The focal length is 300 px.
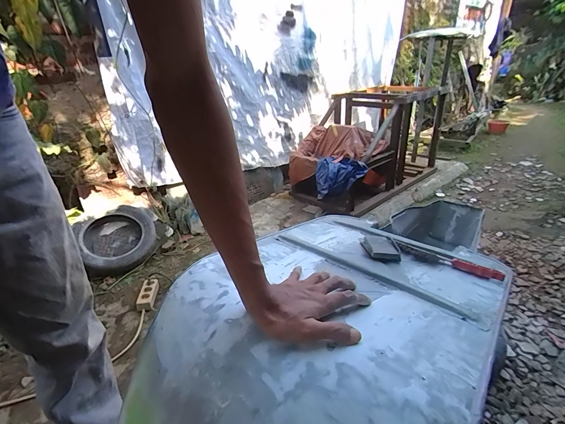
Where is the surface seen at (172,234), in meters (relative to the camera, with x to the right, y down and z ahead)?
(-0.598, 0.124, 1.643)

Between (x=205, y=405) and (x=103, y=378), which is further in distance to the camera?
(x=103, y=378)

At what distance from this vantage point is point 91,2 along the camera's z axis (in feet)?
4.170

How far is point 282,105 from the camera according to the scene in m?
2.159

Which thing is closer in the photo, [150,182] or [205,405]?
[205,405]

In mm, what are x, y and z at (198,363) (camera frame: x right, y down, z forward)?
(-109, 198, 393)

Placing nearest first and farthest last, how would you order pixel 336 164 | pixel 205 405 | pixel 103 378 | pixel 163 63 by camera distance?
1. pixel 163 63
2. pixel 205 405
3. pixel 103 378
4. pixel 336 164

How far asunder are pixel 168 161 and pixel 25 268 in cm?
132.0

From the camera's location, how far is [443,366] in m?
0.358

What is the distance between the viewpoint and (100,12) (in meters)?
1.340

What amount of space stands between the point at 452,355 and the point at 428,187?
213.3 cm

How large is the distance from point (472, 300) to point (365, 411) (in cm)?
30.9

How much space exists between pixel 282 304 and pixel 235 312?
0.082 meters

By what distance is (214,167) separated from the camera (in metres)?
0.340

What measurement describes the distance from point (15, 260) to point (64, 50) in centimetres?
127.2

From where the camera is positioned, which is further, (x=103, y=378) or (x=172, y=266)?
(x=172, y=266)

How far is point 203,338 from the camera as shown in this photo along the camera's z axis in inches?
16.21

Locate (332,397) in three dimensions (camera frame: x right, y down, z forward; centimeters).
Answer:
(5.3, 19.7, 32.1)

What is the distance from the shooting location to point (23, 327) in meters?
0.508

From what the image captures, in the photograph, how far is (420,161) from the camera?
2.691m

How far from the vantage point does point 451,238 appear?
1.184 m

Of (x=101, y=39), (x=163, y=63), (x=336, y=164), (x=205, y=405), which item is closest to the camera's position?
(x=163, y=63)

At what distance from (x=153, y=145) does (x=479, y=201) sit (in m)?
2.067
